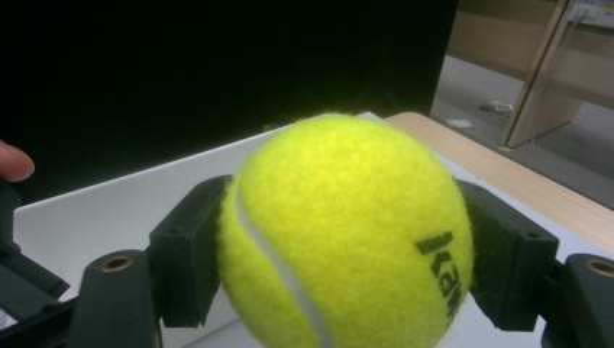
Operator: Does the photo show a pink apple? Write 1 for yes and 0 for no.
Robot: 0
Operator: Which lies at the greater depth: the surface at (235, 106) or the surface at (610, 218)?
Robot: the surface at (235, 106)
Operator: Is it more than 10 cm from the camera to the ball located at (346, 232)? Write 1 for yes and 0 for no. Don't guess: give "NOT_FOUND" if it isn't shown.
Robot: 0
Operator: Identify whichever of the surface at (123, 64) and the surface at (430, 324) lies farther from the camera.
Robot: the surface at (123, 64)
